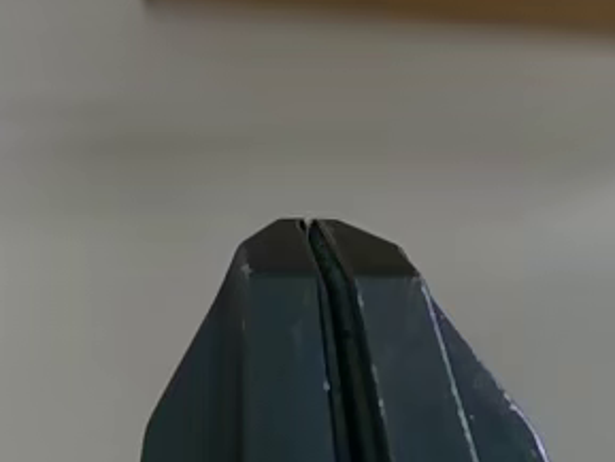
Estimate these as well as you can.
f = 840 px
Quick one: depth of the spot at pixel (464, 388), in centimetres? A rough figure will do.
Its depth is about 7 centimetres.

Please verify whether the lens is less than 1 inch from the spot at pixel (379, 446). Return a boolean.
false

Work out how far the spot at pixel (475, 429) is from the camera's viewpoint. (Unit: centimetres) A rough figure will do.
6 centimetres from the camera.

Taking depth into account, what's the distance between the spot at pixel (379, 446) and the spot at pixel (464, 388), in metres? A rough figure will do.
I'd say 0.01 metres.

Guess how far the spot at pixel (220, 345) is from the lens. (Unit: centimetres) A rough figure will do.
Close to 7 centimetres.

